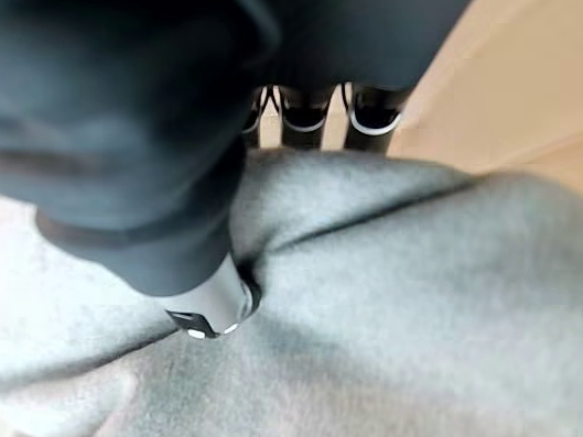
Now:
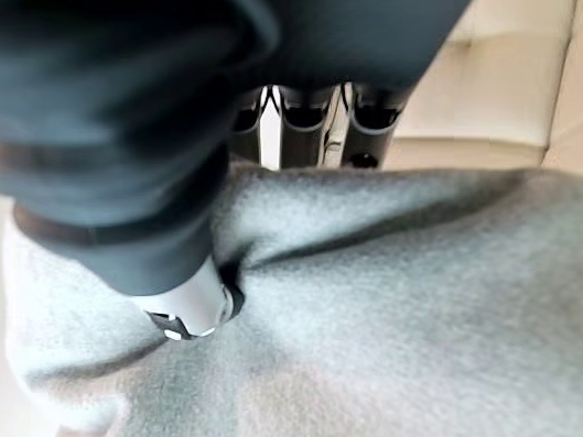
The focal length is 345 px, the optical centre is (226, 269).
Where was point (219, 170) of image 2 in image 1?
on the gripper
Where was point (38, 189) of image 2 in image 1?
on the gripper
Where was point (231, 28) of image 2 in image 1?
on the gripper
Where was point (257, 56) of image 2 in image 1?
on the gripper
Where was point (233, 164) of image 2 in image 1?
on the gripper
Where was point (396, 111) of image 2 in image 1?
on the gripper
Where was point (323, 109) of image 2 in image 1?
on the gripper
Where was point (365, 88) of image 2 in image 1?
on the gripper
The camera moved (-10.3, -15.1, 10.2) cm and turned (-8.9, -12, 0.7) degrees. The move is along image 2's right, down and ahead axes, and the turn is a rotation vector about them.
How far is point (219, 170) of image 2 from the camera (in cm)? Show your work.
Same point in image 1: it moves with the camera, so can't triangulate
Estimated depth ≈ 7.3 cm
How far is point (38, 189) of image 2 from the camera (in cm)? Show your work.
Same point in image 1: it moves with the camera, so can't triangulate
Estimated depth ≈ 5.8 cm
